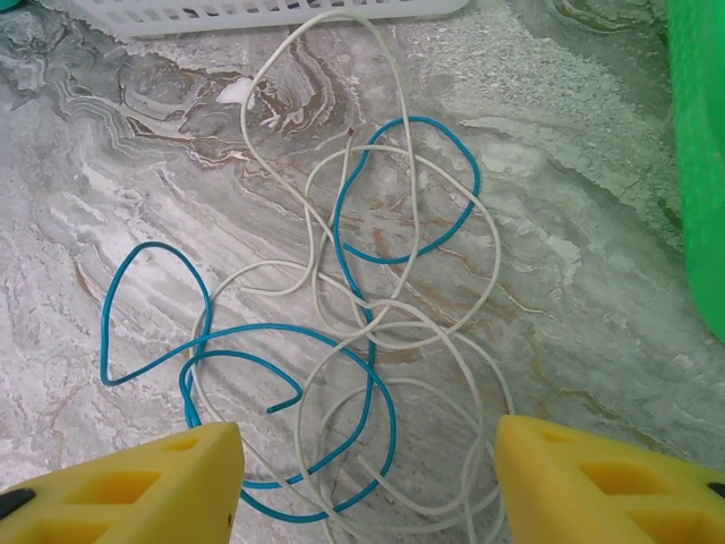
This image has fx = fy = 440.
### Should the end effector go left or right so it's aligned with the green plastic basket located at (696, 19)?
That's right.

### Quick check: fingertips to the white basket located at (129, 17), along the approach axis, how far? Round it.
7 in along the approach axis.

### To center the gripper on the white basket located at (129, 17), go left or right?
Pretty sure it's left.

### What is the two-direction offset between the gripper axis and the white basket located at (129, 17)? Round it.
Move the gripper 5 in to the left and 4 in up.

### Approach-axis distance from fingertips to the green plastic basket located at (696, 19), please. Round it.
It's 3 in.

